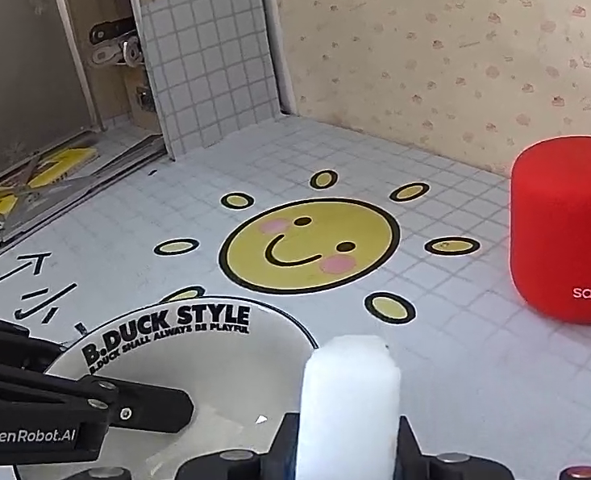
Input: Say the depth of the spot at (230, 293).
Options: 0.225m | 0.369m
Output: 0.369m
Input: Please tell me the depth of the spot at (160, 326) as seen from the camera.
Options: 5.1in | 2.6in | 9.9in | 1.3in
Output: 9.9in
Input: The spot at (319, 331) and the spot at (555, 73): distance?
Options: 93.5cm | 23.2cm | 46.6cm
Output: 23.2cm
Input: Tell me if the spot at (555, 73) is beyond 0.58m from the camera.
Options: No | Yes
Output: No
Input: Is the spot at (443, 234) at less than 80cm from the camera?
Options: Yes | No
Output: Yes
